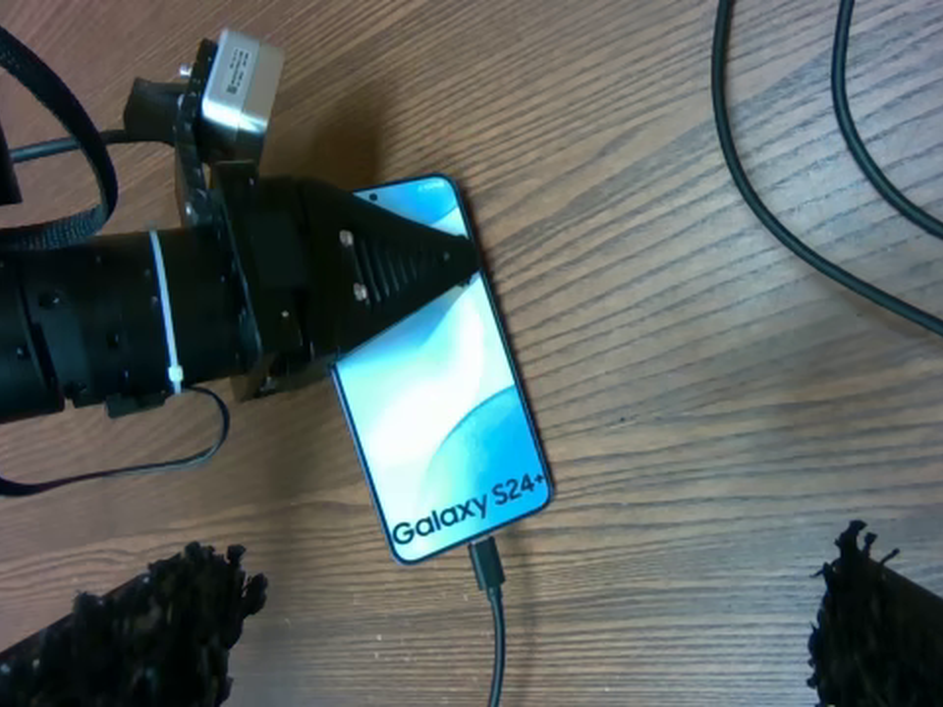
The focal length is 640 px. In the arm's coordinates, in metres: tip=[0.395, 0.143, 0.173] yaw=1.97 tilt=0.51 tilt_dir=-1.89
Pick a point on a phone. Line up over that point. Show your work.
Phone: at (444, 431)
Going straight down, the gripper lands at: (711, 395)
Gap right in the picture ≈ -0.113 m
Gap up in the picture ≈ -0.021 m
Picture right, in the arm's axes = (cos(yaw), sin(yaw)) = (cos(1.97), sin(1.97)) = (-0.389, 0.921)
Picture up, in the arm's axes = (-sin(yaw), cos(yaw)) = (-0.921, -0.389)
Move = gap right × picture right + gap up × picture up = -0.113 × (-0.389, 0.921) + (-0.021) × (-0.921, -0.389) = (0.063, -0.096) m
Target = tip + move = (0.395, 0.143) + (0.063, -0.096) = (0.458, 0.047) m
Length of the move = √(0.063² + (-0.096)²) = 0.115 m
Lined up before the move (within 0.02 m)? 0.115 ≥ 0.02, so no
